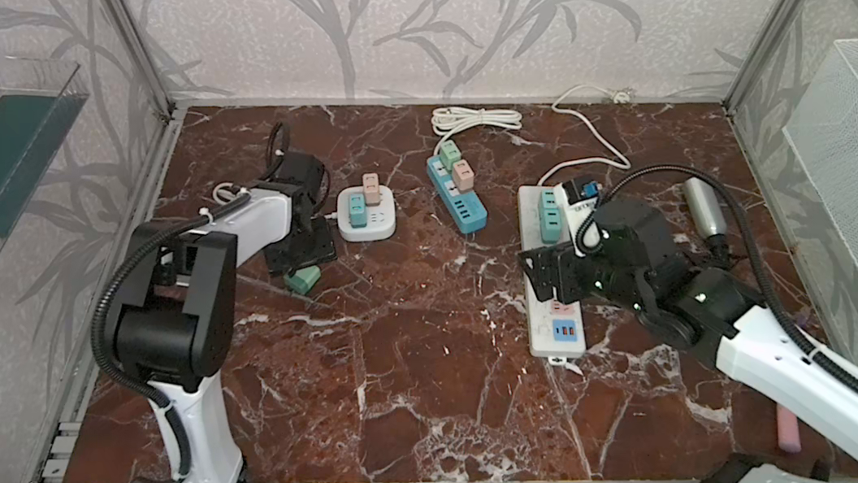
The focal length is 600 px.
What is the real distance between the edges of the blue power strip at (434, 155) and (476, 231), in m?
0.16
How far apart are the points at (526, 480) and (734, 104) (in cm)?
88.2
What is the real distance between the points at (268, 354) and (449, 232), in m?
0.36
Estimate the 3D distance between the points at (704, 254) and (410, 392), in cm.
55.0
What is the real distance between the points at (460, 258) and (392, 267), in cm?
11.6
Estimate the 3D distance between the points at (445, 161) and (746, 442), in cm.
61.8
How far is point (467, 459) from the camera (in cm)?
81.6
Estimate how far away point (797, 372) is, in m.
0.49
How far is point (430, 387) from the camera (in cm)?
88.1
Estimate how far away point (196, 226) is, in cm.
57.9
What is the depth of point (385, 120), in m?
1.23
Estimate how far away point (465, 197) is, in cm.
105.9
